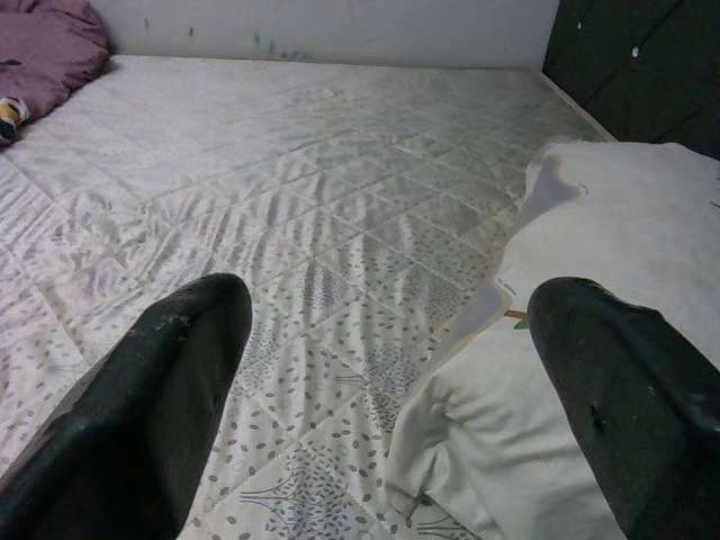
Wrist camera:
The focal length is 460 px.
* **the spot at column 493, row 370 range from camera:** 35 cm.
* **the spot at column 32, row 230 camera depth:** 65 cm.
* **extra depth of the spot at column 110, row 198 over the spot at column 592, row 385:** 64 cm.
* **excess range of the spot at column 66, row 46 relative to the spot at column 462, row 405:** 74 cm.
